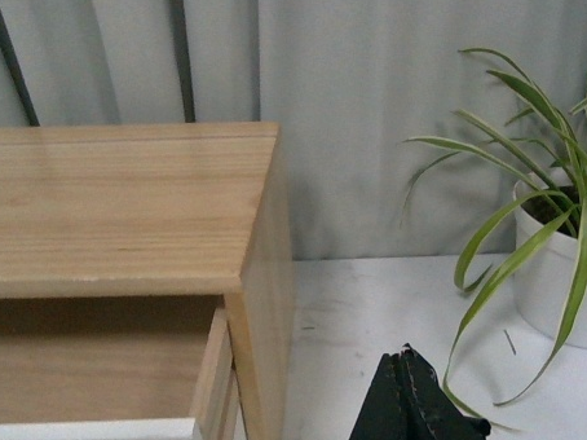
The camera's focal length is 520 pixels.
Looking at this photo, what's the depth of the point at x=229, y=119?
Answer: Around 54.6 cm.
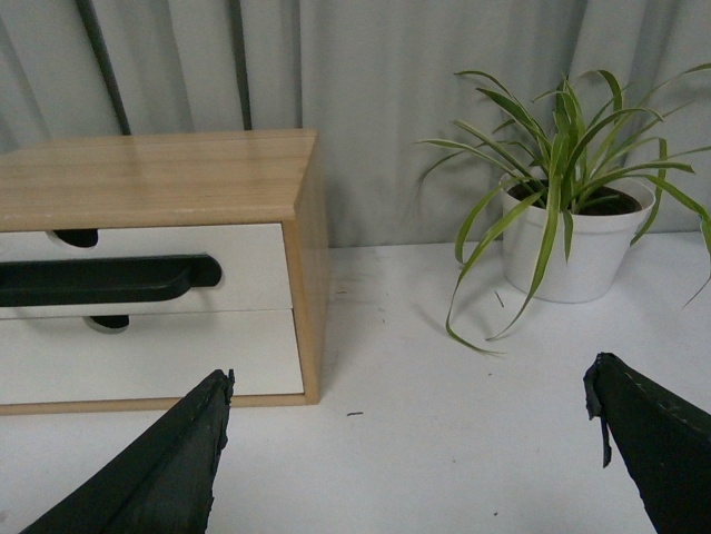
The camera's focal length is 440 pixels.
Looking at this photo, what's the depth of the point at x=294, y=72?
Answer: Around 56.7 cm.
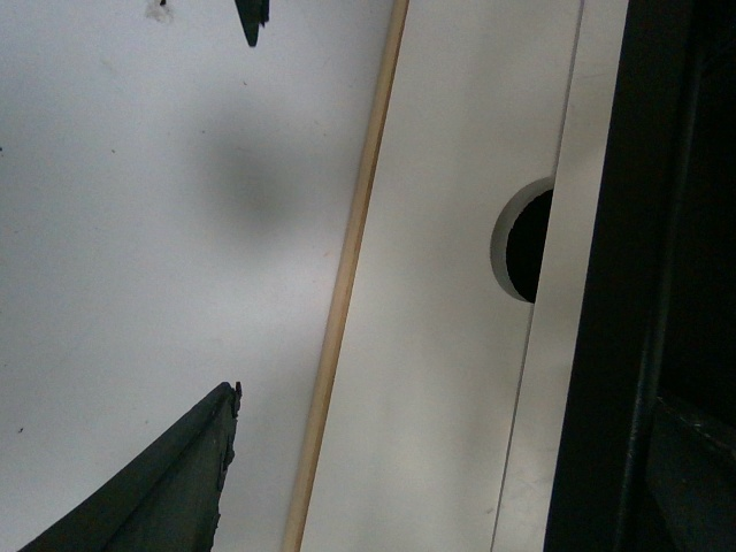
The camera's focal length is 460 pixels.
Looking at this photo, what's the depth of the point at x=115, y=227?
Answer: Around 17.6 cm.
